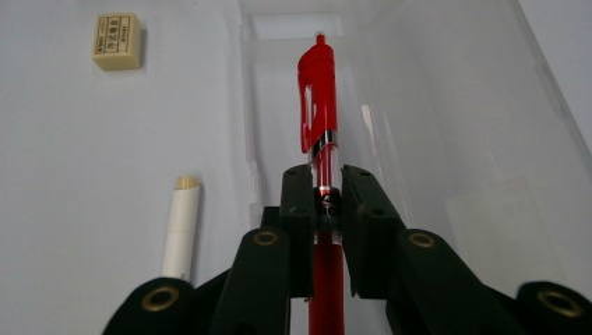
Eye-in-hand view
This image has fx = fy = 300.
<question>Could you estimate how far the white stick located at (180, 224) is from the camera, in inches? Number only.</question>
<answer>5.7</answer>
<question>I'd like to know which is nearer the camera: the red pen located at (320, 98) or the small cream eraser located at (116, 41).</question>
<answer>red pen</answer>
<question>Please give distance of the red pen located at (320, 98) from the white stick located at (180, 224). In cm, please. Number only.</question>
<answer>9.2</answer>
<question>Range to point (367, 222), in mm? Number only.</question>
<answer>69</answer>
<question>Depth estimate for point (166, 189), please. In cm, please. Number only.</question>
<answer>16.2</answer>
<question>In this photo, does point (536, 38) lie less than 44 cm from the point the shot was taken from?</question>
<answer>Yep.</answer>
